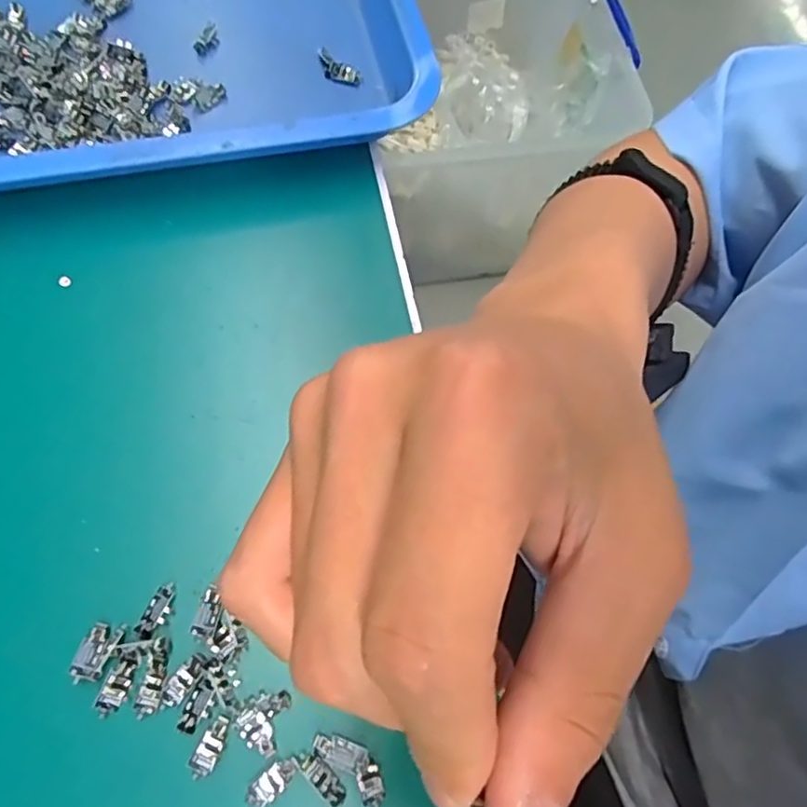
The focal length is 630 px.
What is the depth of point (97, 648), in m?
0.28
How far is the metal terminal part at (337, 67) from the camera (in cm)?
42.9
